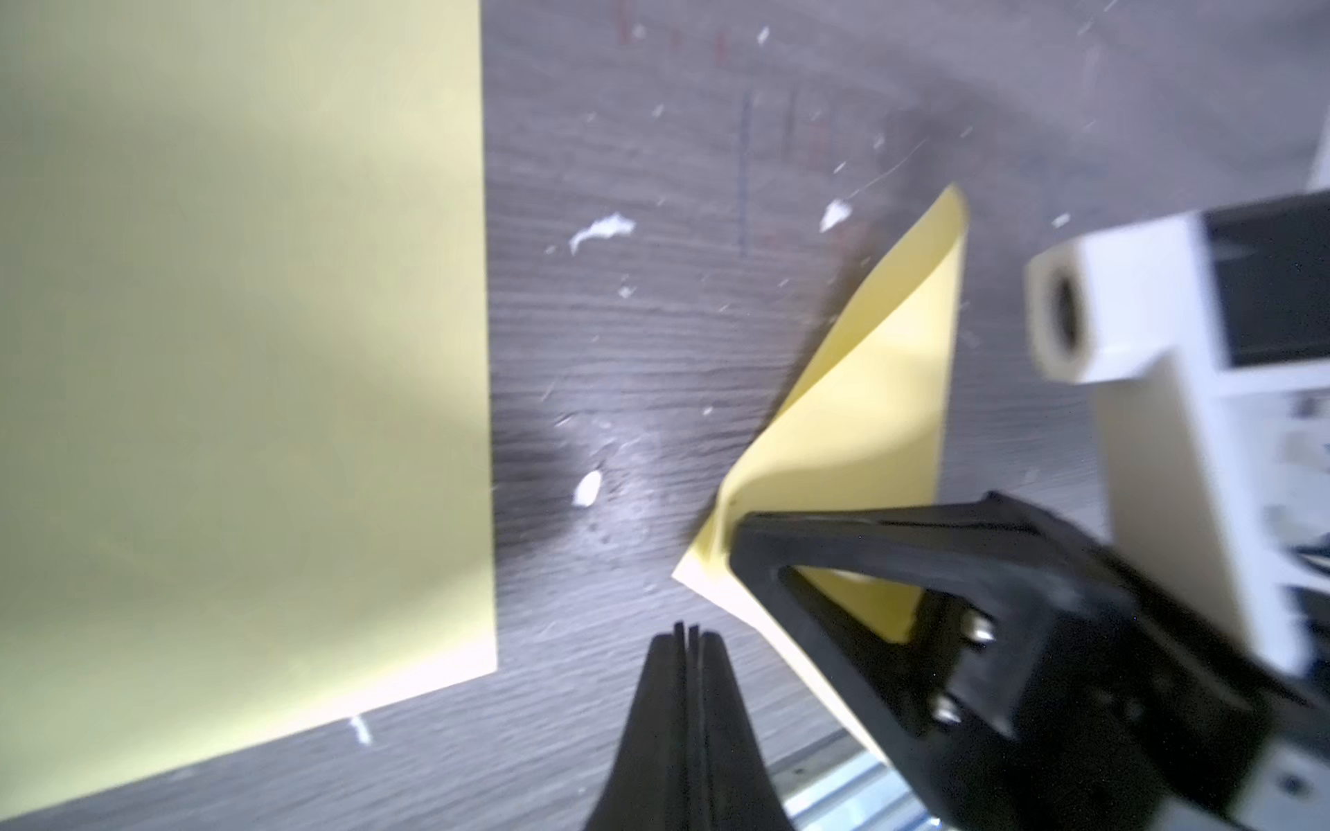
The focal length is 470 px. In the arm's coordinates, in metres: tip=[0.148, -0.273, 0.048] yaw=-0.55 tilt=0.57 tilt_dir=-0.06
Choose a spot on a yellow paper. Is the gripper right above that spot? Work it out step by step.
Yellow paper: at (246, 549)
Spot straight below the gripper: (603, 574)
Gap right in the image ≈ -0.071 m
Gap up in the image ≈ 0.026 m
Image right, in the arm's axes = (cos(yaw), sin(yaw)) = (cos(-0.55), sin(-0.55)) = (0.853, -0.523)
Image up, in the arm's axes = (-sin(yaw), cos(yaw)) = (0.523, 0.853)
Move = gap right · image right + gap up · image up = -0.071 · (0.853, -0.523) + 0.026 · (0.523, 0.853) = (-0.047, 0.059) m
Goal = tip + move = (0.148, -0.273) + (-0.047, 0.059) = (0.101, -0.214) m
Length of the move = √((-0.047)² + 0.059²) = 0.075 m
Lined up (within 0.02 m)? 0.075 ≥ 0.02, so no
